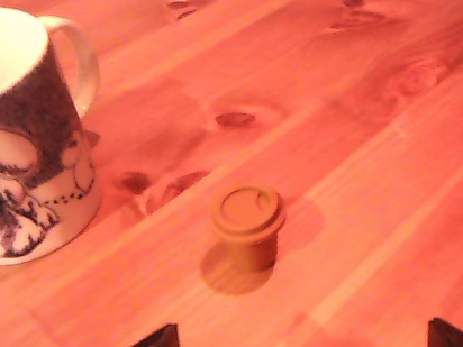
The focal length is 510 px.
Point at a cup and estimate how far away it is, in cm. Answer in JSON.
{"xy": [9, 189], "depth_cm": 19.4}
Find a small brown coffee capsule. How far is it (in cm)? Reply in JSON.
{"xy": [248, 213], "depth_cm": 19.4}
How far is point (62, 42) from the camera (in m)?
0.354
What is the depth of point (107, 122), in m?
0.290
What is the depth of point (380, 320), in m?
0.196
